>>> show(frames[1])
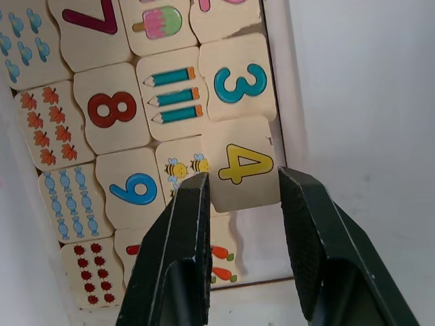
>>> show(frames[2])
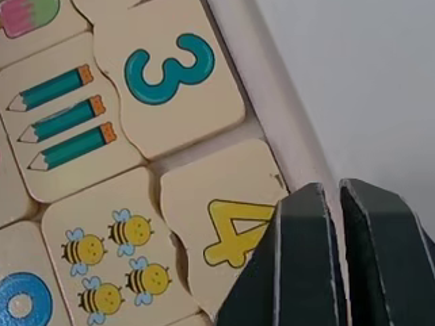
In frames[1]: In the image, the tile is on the left.
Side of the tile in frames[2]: left.
